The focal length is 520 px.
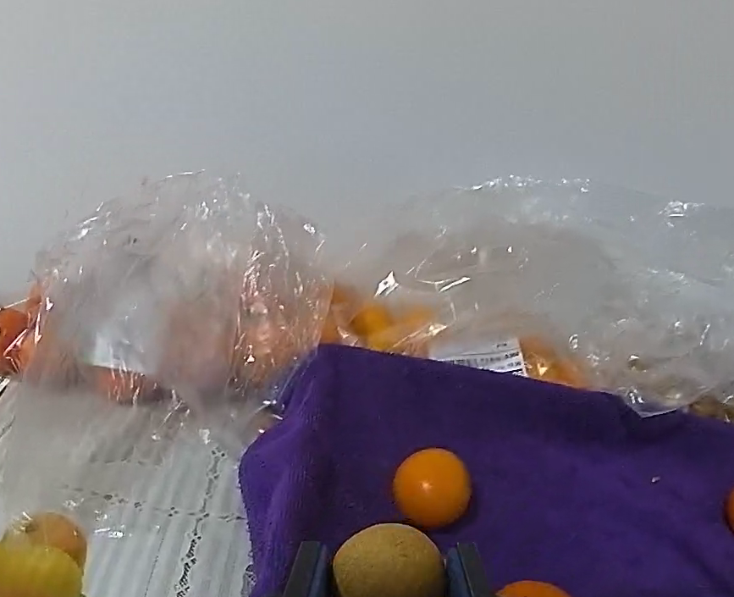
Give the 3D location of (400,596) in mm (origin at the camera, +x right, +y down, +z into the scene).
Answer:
(7, 61, 95)

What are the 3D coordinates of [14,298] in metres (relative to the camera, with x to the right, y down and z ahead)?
(-0.308, -0.019, 0.385)

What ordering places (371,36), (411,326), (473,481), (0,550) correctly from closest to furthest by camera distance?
1. (0,550)
2. (473,481)
3. (411,326)
4. (371,36)

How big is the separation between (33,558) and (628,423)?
0.317 metres

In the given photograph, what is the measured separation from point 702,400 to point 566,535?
16.4 centimetres

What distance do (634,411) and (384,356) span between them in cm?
15.3

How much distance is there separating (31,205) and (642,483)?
18.95 inches

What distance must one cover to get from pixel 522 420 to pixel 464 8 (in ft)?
0.907

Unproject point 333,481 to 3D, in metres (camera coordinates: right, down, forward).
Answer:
(-0.014, 0.075, 0.204)

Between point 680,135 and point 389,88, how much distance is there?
22.5 centimetres

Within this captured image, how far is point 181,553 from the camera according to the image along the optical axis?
0.585 ft

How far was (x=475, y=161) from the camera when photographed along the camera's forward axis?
35.6 centimetres

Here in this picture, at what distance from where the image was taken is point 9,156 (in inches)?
13.47

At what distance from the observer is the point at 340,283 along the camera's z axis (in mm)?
332

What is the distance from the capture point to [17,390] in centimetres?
25.6

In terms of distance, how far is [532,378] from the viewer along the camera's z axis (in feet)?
0.933

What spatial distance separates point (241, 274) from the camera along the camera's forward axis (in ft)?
0.926

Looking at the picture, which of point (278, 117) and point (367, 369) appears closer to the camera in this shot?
point (367, 369)

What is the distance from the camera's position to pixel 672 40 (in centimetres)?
31.9

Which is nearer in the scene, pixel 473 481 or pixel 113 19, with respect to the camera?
pixel 473 481

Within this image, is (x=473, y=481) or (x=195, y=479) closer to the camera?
(x=195, y=479)

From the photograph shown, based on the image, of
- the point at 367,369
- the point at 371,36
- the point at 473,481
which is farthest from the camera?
the point at 371,36

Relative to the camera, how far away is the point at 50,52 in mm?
316
